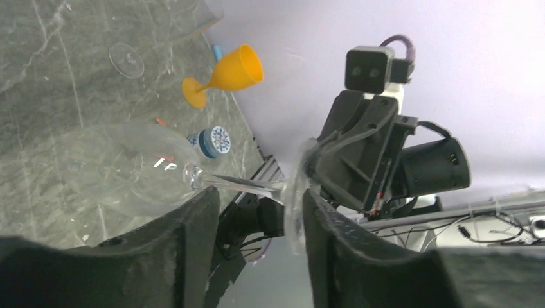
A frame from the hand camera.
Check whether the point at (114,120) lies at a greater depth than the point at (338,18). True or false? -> false
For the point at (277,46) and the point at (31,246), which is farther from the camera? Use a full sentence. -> Out of the point at (277,46) and the point at (31,246), the one further from the camera is the point at (277,46).
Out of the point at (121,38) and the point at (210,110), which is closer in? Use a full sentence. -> Looking at the point at (121,38) and the point at (210,110), what sits nearer the lens is the point at (121,38).
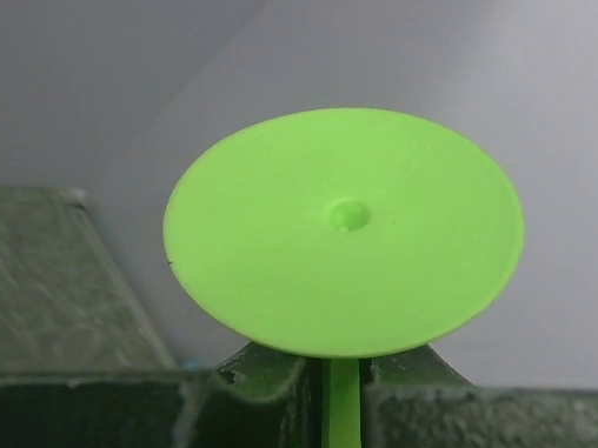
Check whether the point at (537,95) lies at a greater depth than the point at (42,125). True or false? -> false
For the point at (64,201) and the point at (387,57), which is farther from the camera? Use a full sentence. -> Out of the point at (64,201) and the point at (387,57), the one further from the camera is the point at (64,201).
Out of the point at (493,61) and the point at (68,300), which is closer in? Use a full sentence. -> Looking at the point at (493,61) and the point at (68,300), what sits nearer the lens is the point at (493,61).
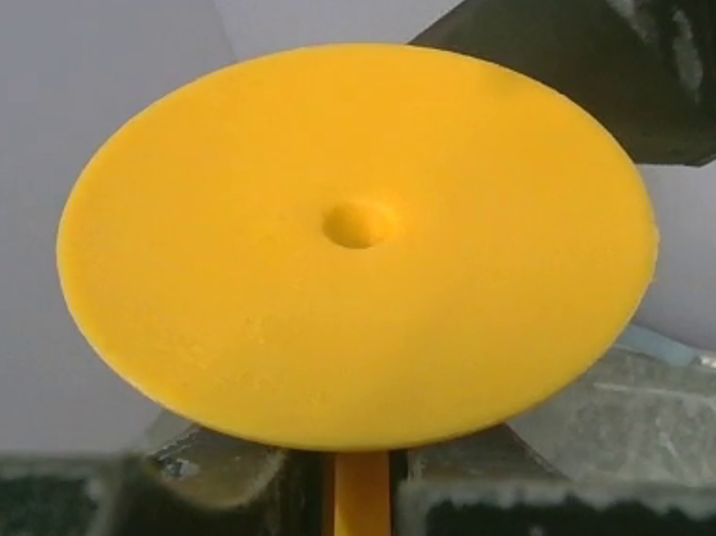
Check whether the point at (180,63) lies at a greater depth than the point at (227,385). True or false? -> true
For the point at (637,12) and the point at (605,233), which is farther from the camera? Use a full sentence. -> Out of the point at (637,12) and the point at (605,233), the one further from the camera is the point at (637,12).
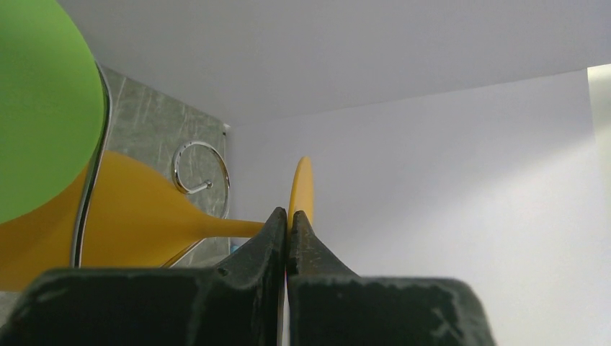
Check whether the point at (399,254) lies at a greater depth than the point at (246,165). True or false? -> false
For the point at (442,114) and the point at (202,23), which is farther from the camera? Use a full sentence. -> Out of the point at (442,114) and the point at (202,23), the one further from the camera is the point at (442,114).
